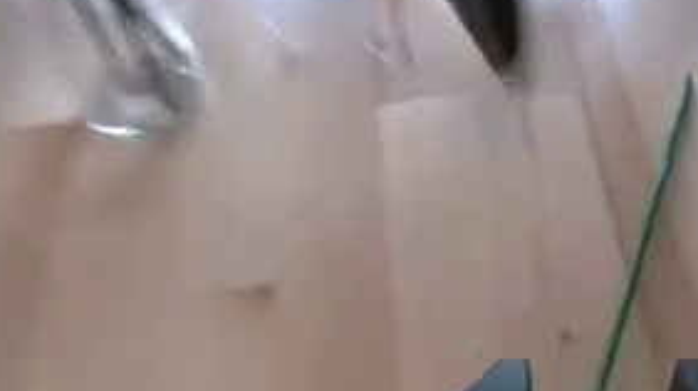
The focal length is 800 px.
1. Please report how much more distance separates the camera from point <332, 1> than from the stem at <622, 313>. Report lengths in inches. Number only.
6.5
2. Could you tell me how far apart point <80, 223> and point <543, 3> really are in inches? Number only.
9.9
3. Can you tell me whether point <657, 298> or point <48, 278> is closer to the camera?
point <657, 298>
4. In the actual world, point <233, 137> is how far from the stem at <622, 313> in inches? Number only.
8.0
